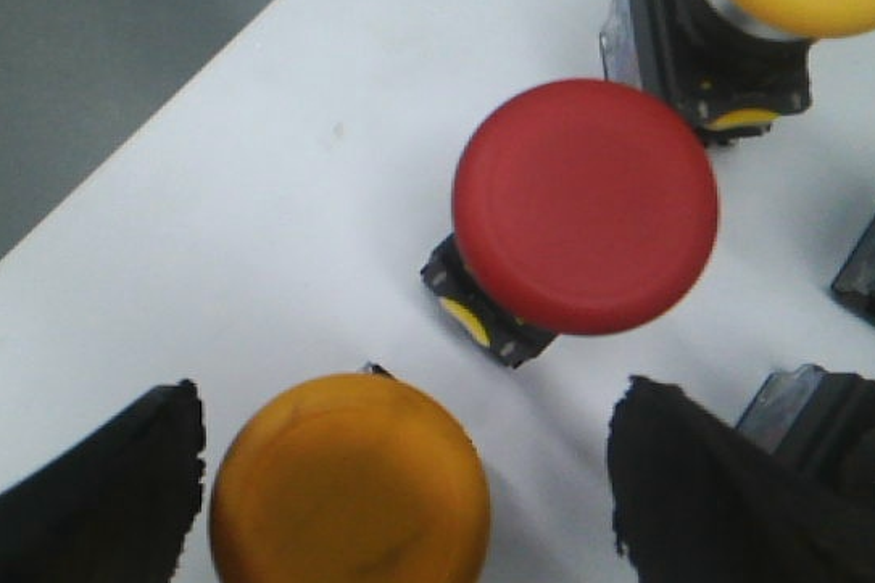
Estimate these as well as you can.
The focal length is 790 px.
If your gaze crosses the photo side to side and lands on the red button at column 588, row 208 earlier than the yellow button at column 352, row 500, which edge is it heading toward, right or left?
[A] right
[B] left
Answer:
B
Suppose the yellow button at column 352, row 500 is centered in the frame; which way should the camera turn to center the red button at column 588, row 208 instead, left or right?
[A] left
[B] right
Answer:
B
